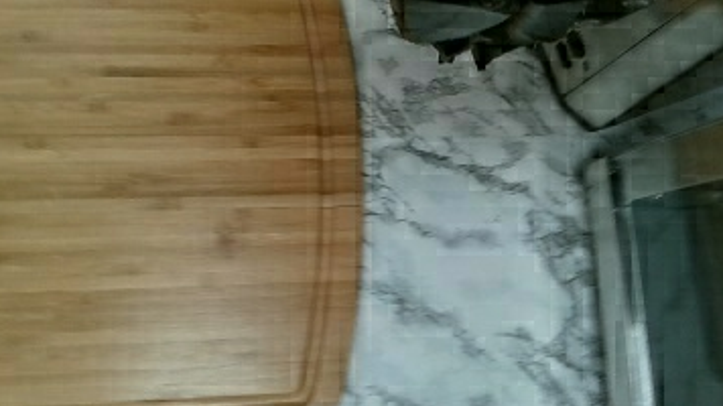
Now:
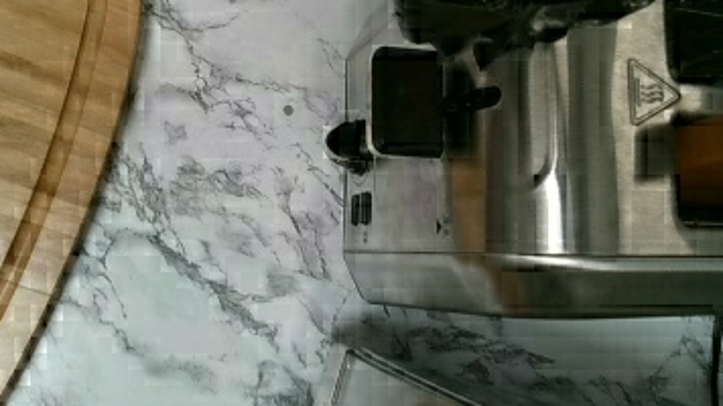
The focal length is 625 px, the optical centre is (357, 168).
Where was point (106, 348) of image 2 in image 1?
[408, 238]
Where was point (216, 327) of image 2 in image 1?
[481, 198]
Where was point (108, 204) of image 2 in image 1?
[365, 133]
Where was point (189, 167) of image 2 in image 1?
[410, 86]
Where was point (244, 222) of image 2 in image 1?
[467, 112]
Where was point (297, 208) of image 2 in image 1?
[503, 87]
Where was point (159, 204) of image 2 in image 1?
[400, 120]
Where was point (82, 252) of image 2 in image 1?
[363, 174]
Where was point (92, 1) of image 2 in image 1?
out of view
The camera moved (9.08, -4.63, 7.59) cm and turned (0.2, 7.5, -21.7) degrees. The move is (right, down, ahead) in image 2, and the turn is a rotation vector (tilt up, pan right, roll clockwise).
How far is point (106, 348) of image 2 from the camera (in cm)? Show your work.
Match in image 1: (408, 238)
Lens distortion: small
Without the rotation = (408, 238) rotated by (-0.2, -7.5, 21.7) degrees = (298, 239)
Parallax in x = 298 − 106 = 192 px
Pixels from centre = 298 − 357 = -59 px
Depth = (focal length × move right − pixels from centre × move ahead) ÷ parallax = (625 × 9.08 − (-59) × 7.59) ÷ 192 = (5675 − (-447.81)) ÷ 192 = 6122.81 ÷ 192 = 31.9 cm
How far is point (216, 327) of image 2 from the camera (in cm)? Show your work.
Match in image 1: (481, 198)
Lens distortion: small
Without the rotation = (481, 198) rotated by (-0.2, -7.5, 21.7) degrees = (380, 228)
Parallax in x = 380 − 216 = 164 px
Pixels from centre = 380 − 357 = 23 px
Depth = (focal length × move right − pixels from centre × move ahead) ÷ parallax = (625 × 9.08 − 23 × 7.59) ÷ 164 = (5675 − 174.57) ÷ 164 = 5500.43 ÷ 164 = 33.5 cm
